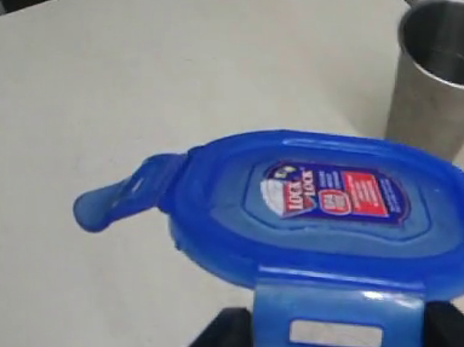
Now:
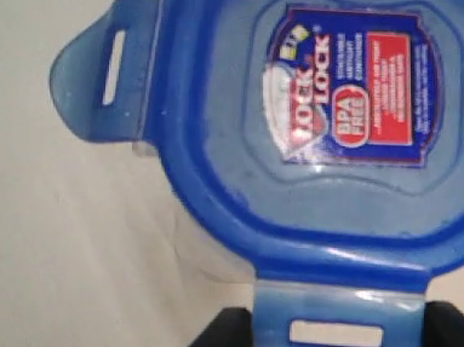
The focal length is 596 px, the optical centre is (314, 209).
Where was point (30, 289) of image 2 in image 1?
out of view
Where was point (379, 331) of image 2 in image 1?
moved
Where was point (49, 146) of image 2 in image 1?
out of view
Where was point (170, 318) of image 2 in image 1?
out of view
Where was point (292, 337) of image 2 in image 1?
moved
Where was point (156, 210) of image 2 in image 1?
out of view
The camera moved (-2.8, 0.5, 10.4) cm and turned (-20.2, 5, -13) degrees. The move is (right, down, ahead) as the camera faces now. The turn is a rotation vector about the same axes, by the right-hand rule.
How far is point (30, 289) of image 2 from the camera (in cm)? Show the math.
In image 1: out of view, so can't triangulate
Estimated depth: about 26.0 cm
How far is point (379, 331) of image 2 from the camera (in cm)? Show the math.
In image 1: it moved, so can't triangulate
Estimated depth: about 11.8 cm
